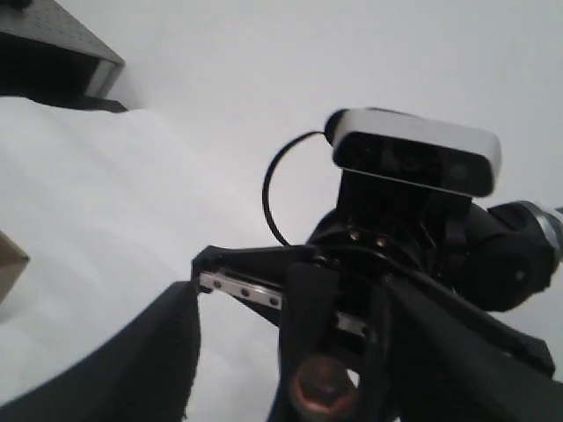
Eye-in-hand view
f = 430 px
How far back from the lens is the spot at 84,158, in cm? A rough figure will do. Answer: 52 cm
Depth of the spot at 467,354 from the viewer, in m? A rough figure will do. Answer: 0.08 m
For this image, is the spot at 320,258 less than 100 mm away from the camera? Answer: no
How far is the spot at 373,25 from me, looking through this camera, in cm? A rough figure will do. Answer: 69 cm
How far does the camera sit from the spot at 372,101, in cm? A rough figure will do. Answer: 70 cm
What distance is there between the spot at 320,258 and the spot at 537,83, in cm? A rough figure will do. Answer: 62 cm
